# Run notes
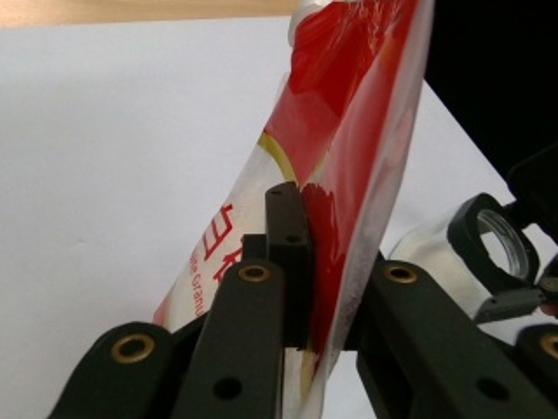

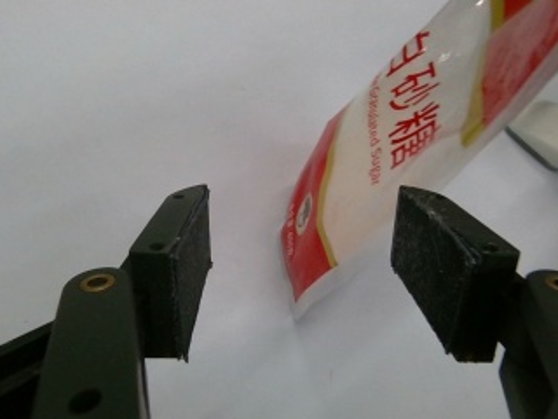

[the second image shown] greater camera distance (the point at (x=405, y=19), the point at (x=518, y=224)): the point at (x=405, y=19)
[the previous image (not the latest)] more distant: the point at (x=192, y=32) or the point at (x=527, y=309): the point at (x=192, y=32)
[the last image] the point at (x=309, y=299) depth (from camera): 163mm
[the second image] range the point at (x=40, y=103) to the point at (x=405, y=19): 356mm
